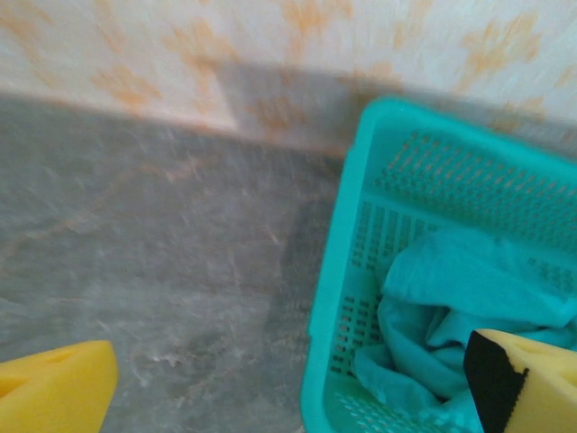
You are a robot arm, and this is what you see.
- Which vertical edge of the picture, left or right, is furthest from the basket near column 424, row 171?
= left
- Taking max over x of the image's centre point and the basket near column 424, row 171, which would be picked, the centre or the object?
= the object
